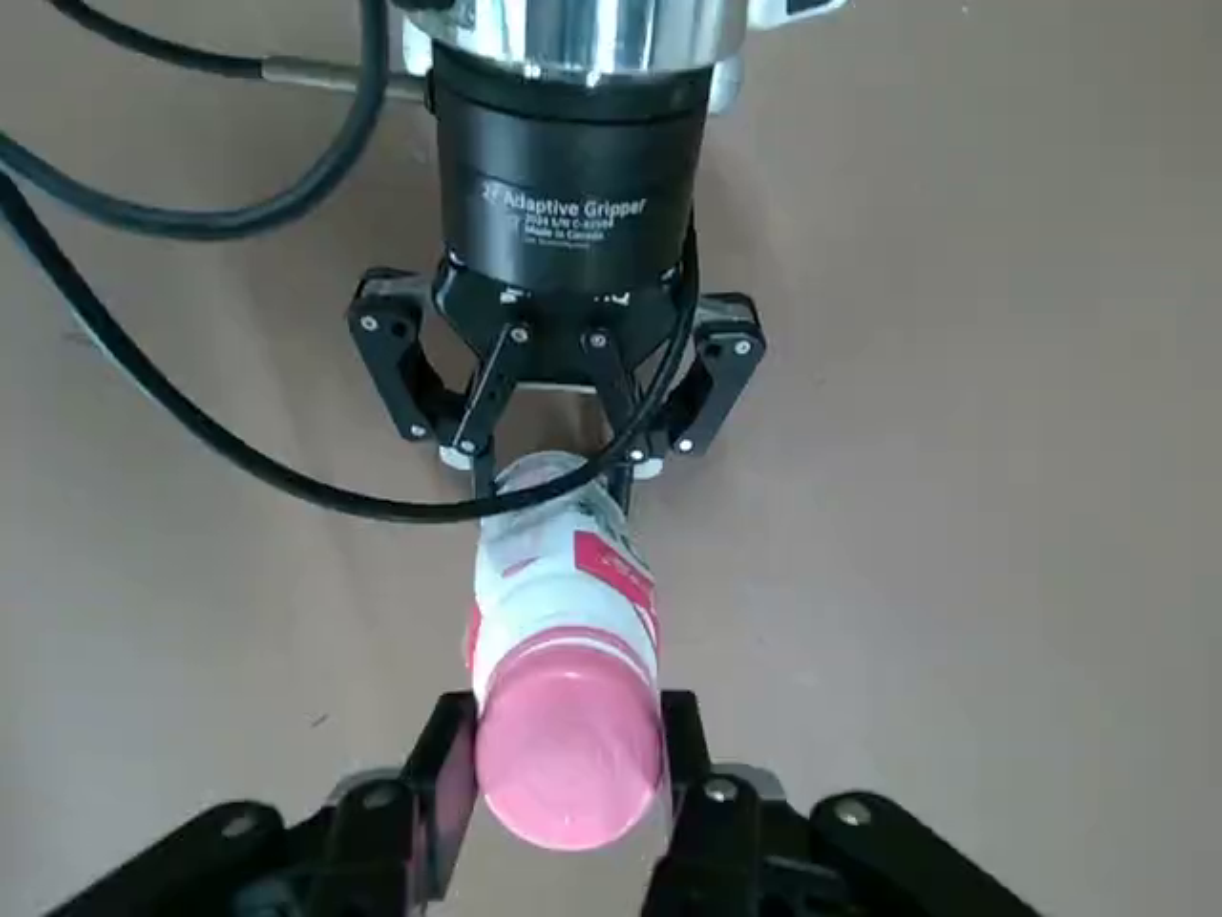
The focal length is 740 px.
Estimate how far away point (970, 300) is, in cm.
33.8
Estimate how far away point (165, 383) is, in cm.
17.5
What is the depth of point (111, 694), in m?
0.346
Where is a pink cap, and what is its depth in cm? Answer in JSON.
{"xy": [571, 757], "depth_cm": 14.4}
